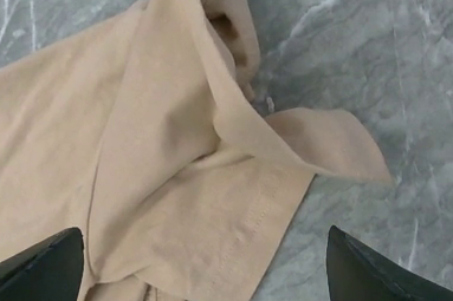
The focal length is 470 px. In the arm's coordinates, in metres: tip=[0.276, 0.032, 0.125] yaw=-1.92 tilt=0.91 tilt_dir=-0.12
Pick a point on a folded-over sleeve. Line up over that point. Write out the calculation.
Folded-over sleeve: at (186, 185)
Spot straight below the gripper: (272, 215)
Offset right in the picture: about -0.051 m
Offset up in the picture: about 0.017 m
Picture right, in the arm's axes = (cos(yaw), sin(yaw)) = (cos(-1.92), sin(-1.92)) = (-0.342, -0.940)
Picture up, in the arm's axes = (-sin(yaw), cos(yaw)) = (0.940, -0.342)
Move = offset right * picture right + offset up * picture up = -0.051 * (-0.342, -0.940) + 0.017 * (0.940, -0.342) = (0.033, 0.042) m
New position = tip + move = (0.276, 0.032) + (0.033, 0.042) = (0.309, 0.074) m
Length of the move = sqrt(0.033^2 + 0.042^2) = 0.053 m
Lined up before moving (within 0.02 m)? 0.053 >= 0.02, so no
